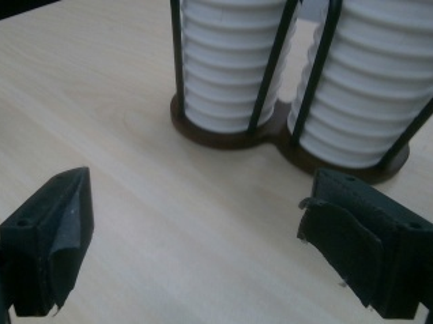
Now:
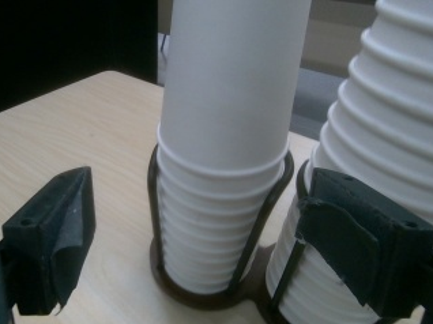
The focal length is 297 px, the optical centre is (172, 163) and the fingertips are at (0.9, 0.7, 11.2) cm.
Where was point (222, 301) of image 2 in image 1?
[242, 140]
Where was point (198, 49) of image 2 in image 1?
out of view
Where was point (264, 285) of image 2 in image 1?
[285, 128]
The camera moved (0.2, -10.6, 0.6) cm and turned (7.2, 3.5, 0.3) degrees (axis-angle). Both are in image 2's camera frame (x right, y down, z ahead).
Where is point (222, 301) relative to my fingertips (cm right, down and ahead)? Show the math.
Same point in image 1: (242, 140)
Lens distortion: small
With the camera's turn undone = (242, 140) rotated by (-7.2, -3.5, -0.3) degrees = (223, 177)
Parallax in y = 177 - 301 = -124 px
Pixels from centre = 177 - 163 = 14 px
Depth = (focal length · move down - pixels from centre · move ahead) / parallax = (297 · (-10.6) - 14 · 0.6) / (-124) = (-3148.2 - 8.4) / (-124) = -3156.6 / (-124) = 25.5 cm
Right of the camera ≈ 4.3 cm
Down from the camera ≈ 12.0 cm
From the fingertips = (right, down, depth) - fingertips = (4.3, 12.0, 25.5) - (0.9, 0.7, 11.2) = (3.4, 11.3, 14.3) cm
Between the fingers? no
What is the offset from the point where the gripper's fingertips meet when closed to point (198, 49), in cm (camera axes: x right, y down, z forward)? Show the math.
Same point in image 1: out of view, so can't triangulate
Depth by eye ≈ 14.4 cm
Right of the camera = (x - centre x) · depth / focal length = (198 - 172) · 14.4 / 297 = 1.3 cm
Down from the camera = (y - centre y) · depth / focal length = (49 - 163) · 14.4 / 297 = -5.5 cm
From the fingertips = (right, down, depth) - fingertips = (1.3, -5.5, 14.4) - (0.9, 0.7, 11.2) = (0.4, -6.2, 3.2) cm
Between the fingers? no
